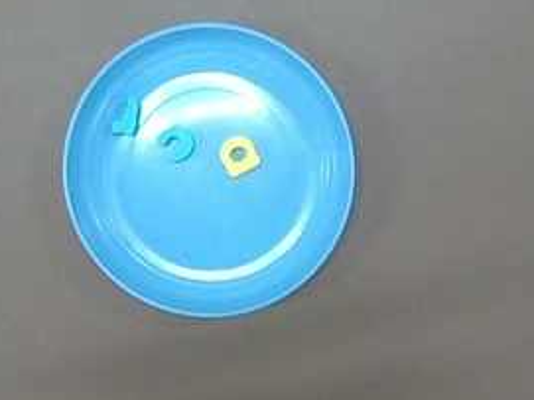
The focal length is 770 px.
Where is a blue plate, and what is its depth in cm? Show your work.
Location: (209, 168)
Edge pixels: (208, 24), (208, 316)
Apparent span = 316 - 24 = 292 px
True span ≈ 19.9 cm
Distance = focal length × true span / apparent span = 770 × 19.9 / 292 = 52.5 cm
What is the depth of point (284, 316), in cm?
55.9
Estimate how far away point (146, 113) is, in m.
0.530
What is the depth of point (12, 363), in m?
0.564
